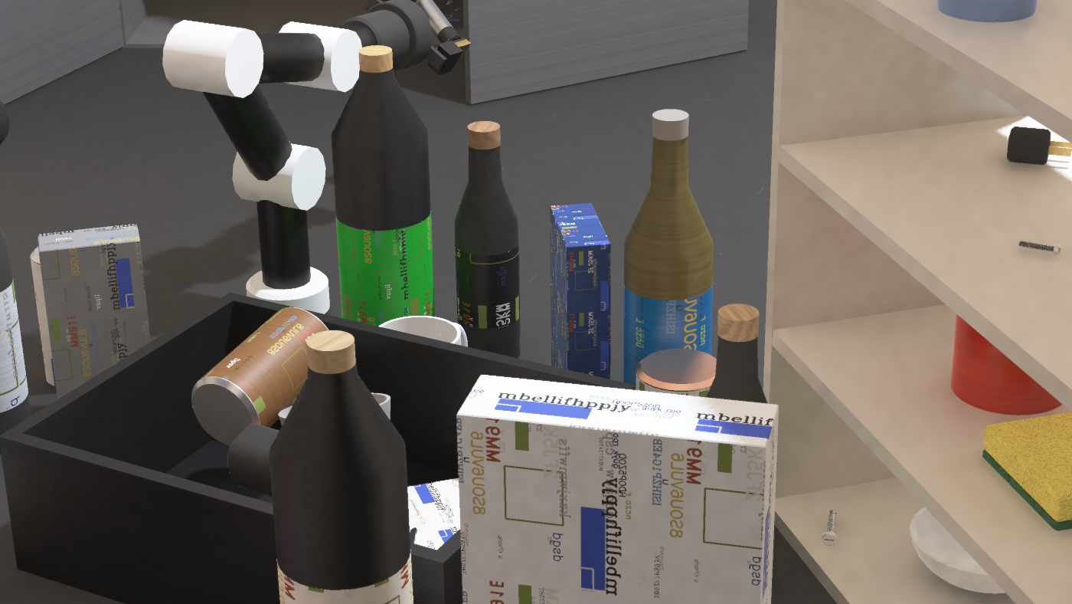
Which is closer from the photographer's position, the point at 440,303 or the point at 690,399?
the point at 690,399

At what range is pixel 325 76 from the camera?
79.37 inches

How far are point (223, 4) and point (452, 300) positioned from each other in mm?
1123

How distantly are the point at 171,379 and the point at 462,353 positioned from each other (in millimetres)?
254

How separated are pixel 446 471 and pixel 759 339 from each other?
0.39 meters

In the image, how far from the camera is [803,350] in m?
1.57

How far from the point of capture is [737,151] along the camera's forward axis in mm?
2453

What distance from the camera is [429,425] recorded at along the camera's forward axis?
173.6 centimetres

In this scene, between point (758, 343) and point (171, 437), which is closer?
point (171, 437)

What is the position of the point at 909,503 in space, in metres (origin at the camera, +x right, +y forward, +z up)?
(0.306, 1.666, -0.165)

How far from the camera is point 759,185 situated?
2.35m

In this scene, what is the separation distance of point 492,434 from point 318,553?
0.487 feet

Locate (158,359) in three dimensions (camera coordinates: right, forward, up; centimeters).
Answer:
(-31.8, 171.1, -4.8)

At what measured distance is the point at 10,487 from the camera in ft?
5.20

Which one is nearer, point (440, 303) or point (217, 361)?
point (217, 361)

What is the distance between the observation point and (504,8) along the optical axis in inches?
101.90

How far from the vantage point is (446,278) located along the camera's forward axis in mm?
2123
